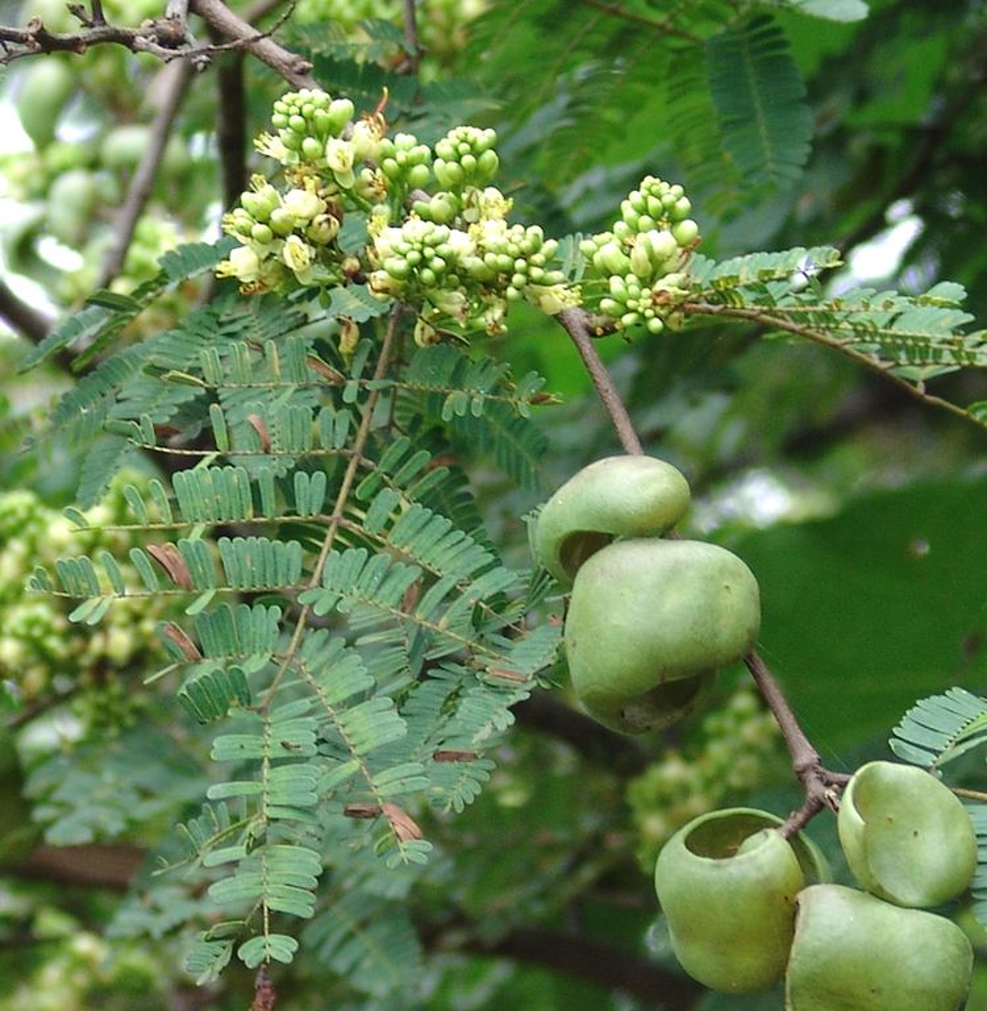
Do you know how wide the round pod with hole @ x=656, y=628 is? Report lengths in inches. 1.2in or so.
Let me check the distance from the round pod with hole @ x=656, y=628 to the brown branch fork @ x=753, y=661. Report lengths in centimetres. approx 2.0cm
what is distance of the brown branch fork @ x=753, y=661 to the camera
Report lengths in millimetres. 328mm, roughly.
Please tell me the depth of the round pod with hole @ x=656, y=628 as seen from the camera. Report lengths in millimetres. I'd say 316mm.
